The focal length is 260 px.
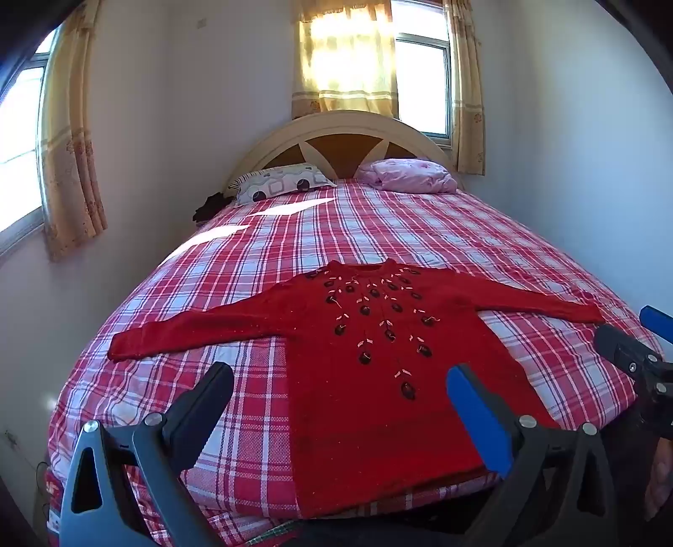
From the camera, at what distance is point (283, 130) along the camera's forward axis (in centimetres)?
154.8

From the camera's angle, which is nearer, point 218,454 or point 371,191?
point 218,454

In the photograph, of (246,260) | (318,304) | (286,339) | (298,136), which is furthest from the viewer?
(298,136)

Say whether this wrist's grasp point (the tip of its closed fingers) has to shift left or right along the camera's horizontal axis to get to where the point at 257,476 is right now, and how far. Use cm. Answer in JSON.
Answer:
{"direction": "left", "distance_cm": 9.2}

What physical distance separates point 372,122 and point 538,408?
72.48 inches

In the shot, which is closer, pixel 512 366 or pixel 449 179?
pixel 512 366

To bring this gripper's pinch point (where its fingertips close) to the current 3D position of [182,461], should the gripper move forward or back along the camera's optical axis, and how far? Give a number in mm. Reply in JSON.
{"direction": "back", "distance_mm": 75}

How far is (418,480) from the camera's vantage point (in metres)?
0.20

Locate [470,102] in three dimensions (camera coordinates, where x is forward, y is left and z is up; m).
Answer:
(1.360, -0.976, 1.392)

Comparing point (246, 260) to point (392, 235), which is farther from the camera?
point (392, 235)

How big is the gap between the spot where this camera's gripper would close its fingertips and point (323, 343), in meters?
0.26

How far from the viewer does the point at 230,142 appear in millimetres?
1597

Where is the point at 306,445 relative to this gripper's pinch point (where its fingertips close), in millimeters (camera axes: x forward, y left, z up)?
(123, 37, -145)

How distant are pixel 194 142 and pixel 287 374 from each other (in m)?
2.05

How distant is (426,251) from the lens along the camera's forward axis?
2.290ft

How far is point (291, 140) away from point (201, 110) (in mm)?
822

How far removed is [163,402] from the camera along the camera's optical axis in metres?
0.29

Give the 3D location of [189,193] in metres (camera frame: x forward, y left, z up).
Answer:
(1.757, 1.231, 0.784)

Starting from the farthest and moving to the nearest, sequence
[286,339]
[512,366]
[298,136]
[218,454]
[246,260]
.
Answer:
[298,136] → [246,260] → [286,339] → [512,366] → [218,454]

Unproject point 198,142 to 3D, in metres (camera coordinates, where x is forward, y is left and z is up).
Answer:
(1.559, 1.100, 1.148)

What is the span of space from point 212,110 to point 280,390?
6.805ft

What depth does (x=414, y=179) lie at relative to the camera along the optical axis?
1346 mm

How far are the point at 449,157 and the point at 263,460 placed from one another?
6.788 feet

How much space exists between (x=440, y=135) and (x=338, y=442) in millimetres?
2127

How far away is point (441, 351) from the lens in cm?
35.9

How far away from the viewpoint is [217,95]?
4.547 ft

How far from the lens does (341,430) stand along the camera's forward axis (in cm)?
27.0
